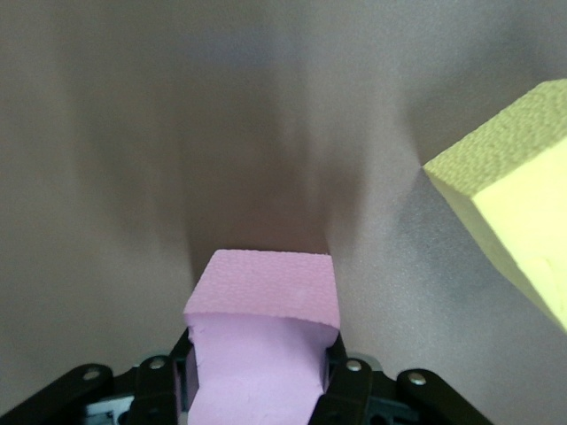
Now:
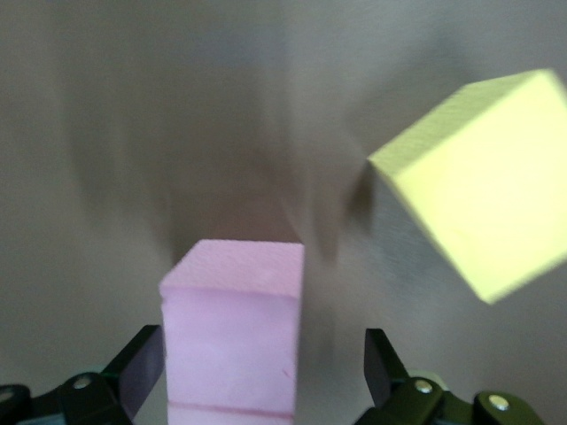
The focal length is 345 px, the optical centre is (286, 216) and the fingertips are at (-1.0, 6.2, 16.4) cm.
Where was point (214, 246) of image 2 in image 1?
[234, 258]
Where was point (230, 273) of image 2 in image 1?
[259, 293]
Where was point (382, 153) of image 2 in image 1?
[442, 162]
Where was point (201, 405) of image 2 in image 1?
out of view
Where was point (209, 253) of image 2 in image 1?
[230, 267]
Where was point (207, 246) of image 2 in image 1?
[226, 258]
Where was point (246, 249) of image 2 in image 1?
[270, 261]
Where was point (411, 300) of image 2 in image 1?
[464, 321]
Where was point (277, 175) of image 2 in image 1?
[308, 179]
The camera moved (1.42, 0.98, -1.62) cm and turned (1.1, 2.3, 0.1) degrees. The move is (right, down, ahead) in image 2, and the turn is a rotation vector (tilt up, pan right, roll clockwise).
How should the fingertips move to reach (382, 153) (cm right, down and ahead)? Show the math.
In image 1: (442, 162)
Lens distortion: small
Without the rotation = (442, 162) rotated by (-1.1, -2.3, -0.1) degrees = (425, 169)
Disparity in x = 425 - 382 = 43 px
Pixels from centre = 425 - 286 = 139 px
Depth = (focal length × move right - pixels from centre × move ahead) / disparity = (345 × 1.42 - 139 × (-1.62)) / 43 = (489.9 - (-225.18)) / 43 = 715.08 / 43 = 16.6 cm
Right of the camera = (x - centre x) × depth / focal length = (382 - 286) × 16.6 / 345 = 4.6 cm
Down from the camera = (y - centre y) × depth / focal length = (153 - 216) × 16.6 / 345 = -3.0 cm
From the fingertips = (right, down, depth) - fingertips = (4.6, -3.0, 16.6) - (-1.0, 6.2, 16.4) = (5.6, -9.2, 0.2) cm
Between the fingers? no
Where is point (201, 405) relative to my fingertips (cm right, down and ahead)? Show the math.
In image 1: out of view, so can't triangulate
Estimated depth ≈ 14.8 cm
Right of the camera = (x - centre x) × depth / focal length = (201 - 286) × 14.8 / 345 = -3.6 cm
Down from the camera = (y - centre y) × depth / focal length = (405 - 216) × 14.8 / 345 = 8.1 cm
From the fingertips = (right, down, depth) - fingertips = (-3.6, 8.1, 14.8) - (-1.0, 6.2, 16.4) = (-2.6, 1.9, -1.6) cm
Between the fingers? maybe
